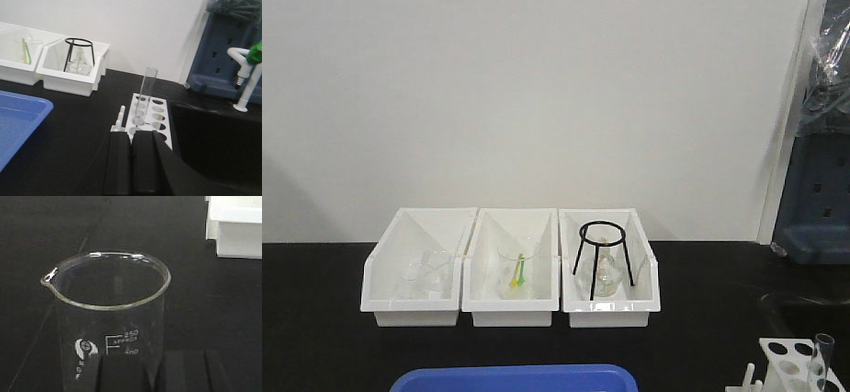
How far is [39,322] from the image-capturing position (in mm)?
452

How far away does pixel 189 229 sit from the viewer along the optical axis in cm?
63.1

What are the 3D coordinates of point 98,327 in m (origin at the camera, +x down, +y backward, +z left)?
(0.020, -0.297, 0.020)

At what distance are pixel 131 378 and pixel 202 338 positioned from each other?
33.3 centimetres

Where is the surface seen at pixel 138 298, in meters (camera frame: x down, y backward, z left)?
(0.003, -0.348, -0.005)

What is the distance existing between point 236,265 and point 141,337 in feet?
0.859

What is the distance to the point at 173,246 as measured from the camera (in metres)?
0.589

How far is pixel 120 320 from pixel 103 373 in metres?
0.194

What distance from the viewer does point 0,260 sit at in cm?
56.1

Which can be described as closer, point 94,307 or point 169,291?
point 94,307

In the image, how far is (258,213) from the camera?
1.670ft

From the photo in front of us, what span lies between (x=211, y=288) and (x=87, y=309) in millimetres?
238

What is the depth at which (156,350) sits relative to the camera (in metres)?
0.333

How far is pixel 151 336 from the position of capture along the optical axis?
0.320 metres

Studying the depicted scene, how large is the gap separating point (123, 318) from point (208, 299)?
20.4 cm

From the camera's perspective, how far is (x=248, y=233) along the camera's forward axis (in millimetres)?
534

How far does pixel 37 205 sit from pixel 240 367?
42.6 cm

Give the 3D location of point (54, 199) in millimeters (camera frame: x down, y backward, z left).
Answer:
(-141, -731, 115)

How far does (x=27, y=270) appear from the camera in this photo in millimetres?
539
